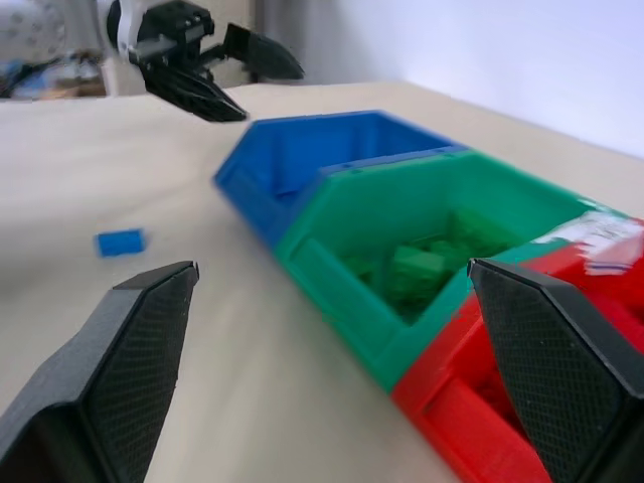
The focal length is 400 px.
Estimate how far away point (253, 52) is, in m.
0.33
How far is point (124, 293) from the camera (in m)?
0.07
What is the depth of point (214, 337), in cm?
23.4
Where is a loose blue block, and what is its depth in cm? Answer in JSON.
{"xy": [121, 242], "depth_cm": 29.0}
